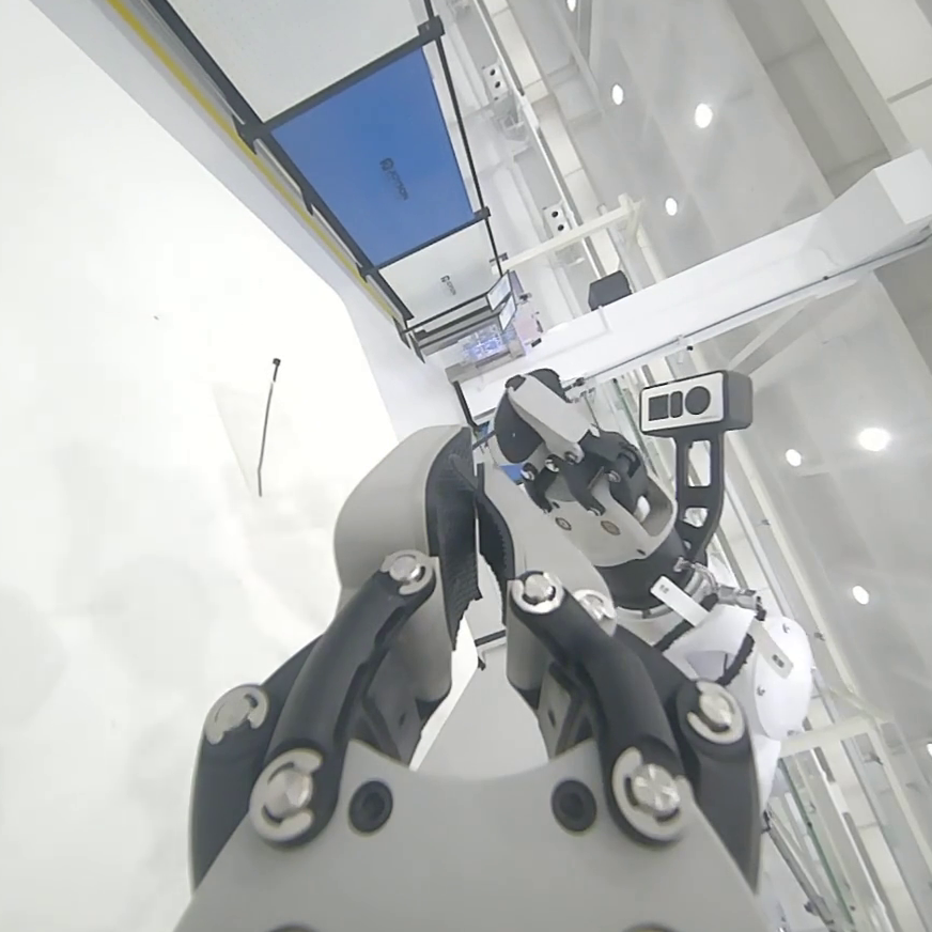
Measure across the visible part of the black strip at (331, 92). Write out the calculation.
True size ≈ 79.6 cm
Edges: (272, 130), (440, 24)
Size in pixels = √((440 − 272)² + (130 − 24)²) = 199 px
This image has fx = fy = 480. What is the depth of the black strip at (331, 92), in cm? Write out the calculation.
Depth = focal length × true size / size in pixels = 480 × 79.6 / 199 = 192.0 cm
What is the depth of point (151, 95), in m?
1.414
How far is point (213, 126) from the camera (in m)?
1.725
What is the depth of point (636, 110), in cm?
427.0
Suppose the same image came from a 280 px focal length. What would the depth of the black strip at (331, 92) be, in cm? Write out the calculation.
Depth = focal length × true size / size in pixels = 280 × 79.6 / 199 = 112.0 cm
